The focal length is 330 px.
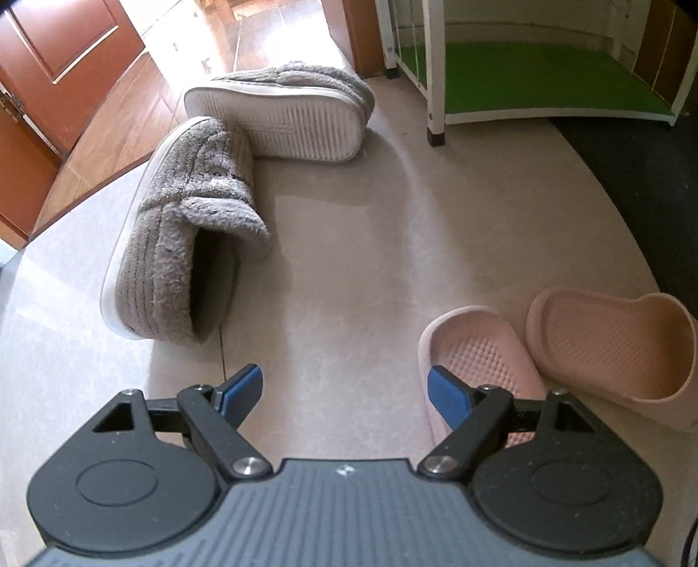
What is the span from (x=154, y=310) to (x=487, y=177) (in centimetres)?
33.1

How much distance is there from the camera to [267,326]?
26.8 centimetres

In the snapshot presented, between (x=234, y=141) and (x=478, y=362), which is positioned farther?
(x=234, y=141)

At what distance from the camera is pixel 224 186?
0.799 ft

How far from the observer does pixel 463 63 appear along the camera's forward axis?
1.074 ft

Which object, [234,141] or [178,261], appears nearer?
[178,261]

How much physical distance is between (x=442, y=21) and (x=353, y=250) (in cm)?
22.7

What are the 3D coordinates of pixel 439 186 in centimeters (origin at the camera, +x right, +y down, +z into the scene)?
(8.8, -10.5, 30.2)

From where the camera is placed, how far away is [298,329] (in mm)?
263

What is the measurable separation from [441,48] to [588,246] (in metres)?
0.232

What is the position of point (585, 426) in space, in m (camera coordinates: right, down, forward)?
(0.067, 0.038, 0.069)

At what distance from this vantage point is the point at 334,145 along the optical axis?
30.6cm

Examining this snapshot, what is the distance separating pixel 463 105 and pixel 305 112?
16.6 cm

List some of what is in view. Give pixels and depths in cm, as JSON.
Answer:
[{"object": "pale floor", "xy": [349, 244], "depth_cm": 28.9}]

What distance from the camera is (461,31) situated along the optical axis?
1.113ft

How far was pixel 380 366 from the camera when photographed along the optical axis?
24.1 cm

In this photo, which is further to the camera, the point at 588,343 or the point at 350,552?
the point at 588,343

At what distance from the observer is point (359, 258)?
282 mm
